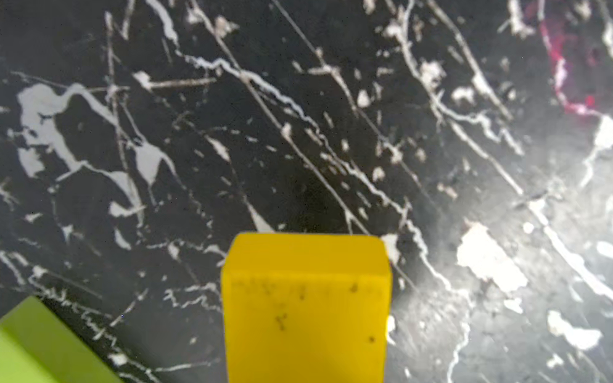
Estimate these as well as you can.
The camera is separated from pixel (575, 224) by 9.4 centimeters.
The distance between the lens and pixel (172, 117) is 10.2 centimeters.
The actual distance between pixel (23, 123) and pixel (575, 224) is close to 13.9 centimeters.
